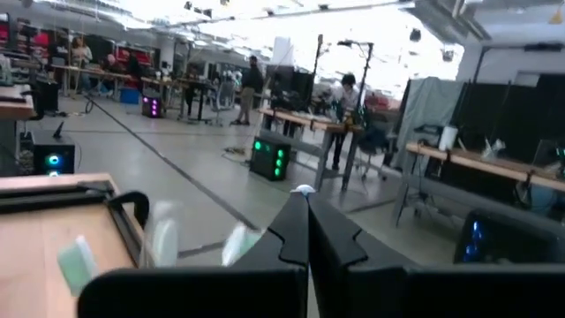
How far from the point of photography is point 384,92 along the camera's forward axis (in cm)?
475.8

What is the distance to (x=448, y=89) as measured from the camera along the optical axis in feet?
13.881

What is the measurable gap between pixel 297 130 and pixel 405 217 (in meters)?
1.778

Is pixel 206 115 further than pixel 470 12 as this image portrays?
Yes

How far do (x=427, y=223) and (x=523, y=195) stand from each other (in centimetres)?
92.9

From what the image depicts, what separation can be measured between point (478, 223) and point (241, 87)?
4.568 meters

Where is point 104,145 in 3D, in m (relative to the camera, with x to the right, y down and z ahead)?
(-2.454, -0.158, 3.941)

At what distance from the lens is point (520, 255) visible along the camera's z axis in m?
1.921

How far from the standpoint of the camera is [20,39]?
14.925 feet

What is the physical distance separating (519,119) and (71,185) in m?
4.196

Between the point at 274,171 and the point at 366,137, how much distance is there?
5.011ft

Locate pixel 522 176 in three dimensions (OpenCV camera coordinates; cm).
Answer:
(172.1, 14.0, 201.9)

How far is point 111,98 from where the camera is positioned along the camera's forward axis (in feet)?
18.424

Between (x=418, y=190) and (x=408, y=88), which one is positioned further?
(x=408, y=88)

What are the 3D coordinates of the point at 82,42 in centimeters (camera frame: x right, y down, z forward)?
(-354.8, -203.1, 504.9)

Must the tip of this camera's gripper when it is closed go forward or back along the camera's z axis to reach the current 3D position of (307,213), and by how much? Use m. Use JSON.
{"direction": "back", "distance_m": 0.024}

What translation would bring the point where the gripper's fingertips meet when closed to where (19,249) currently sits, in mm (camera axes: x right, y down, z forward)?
(-390, 116, 302)

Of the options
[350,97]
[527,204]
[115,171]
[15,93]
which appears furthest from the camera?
[350,97]

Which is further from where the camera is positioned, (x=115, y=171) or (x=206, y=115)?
(x=206, y=115)

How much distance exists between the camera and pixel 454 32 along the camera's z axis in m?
4.334

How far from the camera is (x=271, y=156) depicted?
3.612 meters

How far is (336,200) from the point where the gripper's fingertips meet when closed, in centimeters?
326.1

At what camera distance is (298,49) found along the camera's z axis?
4964mm

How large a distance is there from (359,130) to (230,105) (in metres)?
3.114

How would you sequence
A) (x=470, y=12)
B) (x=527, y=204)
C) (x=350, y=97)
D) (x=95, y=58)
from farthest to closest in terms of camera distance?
1. (x=95, y=58)
2. (x=470, y=12)
3. (x=350, y=97)
4. (x=527, y=204)

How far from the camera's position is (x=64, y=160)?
6.885ft

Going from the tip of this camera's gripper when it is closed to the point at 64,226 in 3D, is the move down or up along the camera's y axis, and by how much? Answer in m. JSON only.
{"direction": "down", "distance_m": 0.101}
